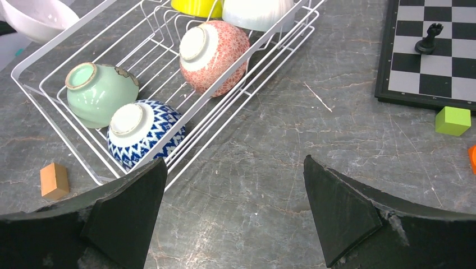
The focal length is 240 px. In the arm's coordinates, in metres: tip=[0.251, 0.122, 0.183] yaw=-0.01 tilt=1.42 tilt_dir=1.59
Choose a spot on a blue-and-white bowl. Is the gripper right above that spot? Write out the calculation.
Blue-and-white bowl: at (144, 119)
Spot straight below the gripper: (264, 219)
Error right in the image ≈ -0.141 m
Error up in the image ≈ 0.116 m
Image right, in the arm's axes = (cos(yaw), sin(yaw)) = (cos(-0.01), sin(-0.01)) = (1.000, -0.010)
Image up, in the arm's axes = (-sin(yaw), cos(yaw)) = (0.010, 1.000)
Move = error right × image right + error up × image up = -0.141 × (1.000, -0.010) + 0.116 × (0.010, 1.000) = (-0.140, 0.117) m
New position = tip + move = (0.251, 0.122) + (-0.140, 0.117) = (0.111, 0.239) m
Distance to move = √((-0.140)² + 0.117²) = 0.182 m
Lined up (within 0.02 m)? 0.182 ≥ 0.02, so no
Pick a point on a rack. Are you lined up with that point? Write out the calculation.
Rack: at (149, 58)
Spot straight below the gripper: (264, 219)
Error right in the image ≈ -0.214 m
Error up in the image ≈ 0.321 m
Image right, in the arm's axes = (cos(yaw), sin(yaw)) = (cos(-0.01), sin(-0.01)) = (1.000, -0.010)
Image up, in the arm's axes = (-sin(yaw), cos(yaw)) = (0.010, 1.000)
Move = error right × image right + error up × image up = -0.214 × (1.000, -0.010) + 0.321 × (0.010, 1.000) = (-0.211, 0.323) m
New position = tip + move = (0.251, 0.122) + (-0.211, 0.323) = (0.040, 0.445) m
Distance to move = √((-0.211)² + 0.323²) = 0.386 m
Lined up (within 0.02 m)? 0.386 ≥ 0.02, so no
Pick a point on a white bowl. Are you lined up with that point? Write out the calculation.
White bowl: at (37, 25)
Spot straight below the gripper: (264, 219)
Error right in the image ≈ -0.331 m
Error up in the image ≈ 0.282 m
Image right, in the arm's axes = (cos(yaw), sin(yaw)) = (cos(-0.01), sin(-0.01)) = (1.000, -0.010)
Image up, in the arm's axes = (-sin(yaw), cos(yaw)) = (0.010, 1.000)
Move = error right × image right + error up × image up = -0.331 × (1.000, -0.010) + 0.282 × (0.010, 1.000) = (-0.328, 0.285) m
New position = tip + move = (0.251, 0.122) + (-0.328, 0.285) = (-0.077, 0.407) m
Distance to move = √((-0.328)² + 0.285²) = 0.435 m
Lined up (within 0.02 m)? 0.435 ≥ 0.02, so no
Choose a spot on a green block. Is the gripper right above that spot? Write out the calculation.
Green block: at (453, 117)
Spot straight below the gripper: (264, 219)
Error right in the image ≈ 0.234 m
Error up in the image ≈ 0.101 m
Image right, in the arm's axes = (cos(yaw), sin(yaw)) = (cos(-0.01), sin(-0.01)) = (1.000, -0.010)
Image up, in the arm's axes = (-sin(yaw), cos(yaw)) = (0.010, 1.000)
Move = error right × image right + error up × image up = 0.234 × (1.000, -0.010) + 0.101 × (0.010, 1.000) = (0.235, 0.099) m
New position = tip + move = (0.251, 0.122) + (0.235, 0.099) = (0.486, 0.221) m
Distance to move = √(0.235² + 0.099²) = 0.255 m
Lined up (within 0.02 m)? 0.255 ≥ 0.02, so no
